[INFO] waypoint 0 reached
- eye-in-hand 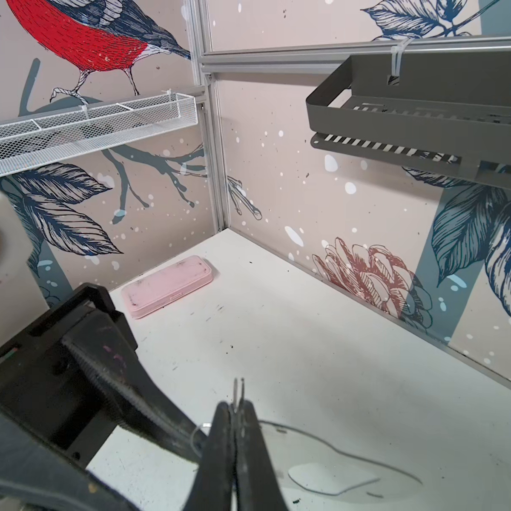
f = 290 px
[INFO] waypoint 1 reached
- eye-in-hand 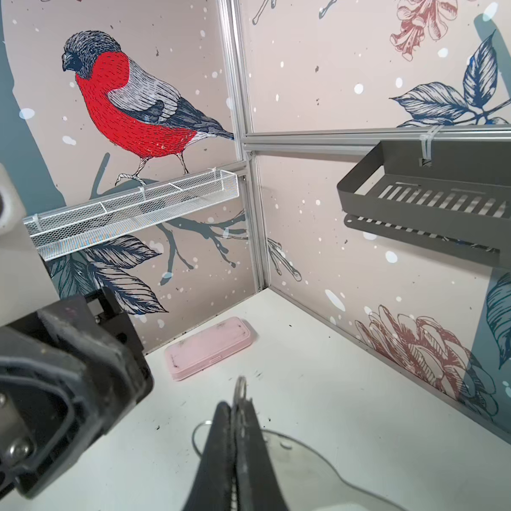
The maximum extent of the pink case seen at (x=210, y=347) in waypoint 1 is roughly 21.4 centimetres.
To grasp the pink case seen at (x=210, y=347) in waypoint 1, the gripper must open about 8.8 centimetres.
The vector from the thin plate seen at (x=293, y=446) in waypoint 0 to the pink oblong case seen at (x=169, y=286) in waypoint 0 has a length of 38.7 centimetres.
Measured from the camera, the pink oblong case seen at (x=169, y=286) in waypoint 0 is 65.5 centimetres away.
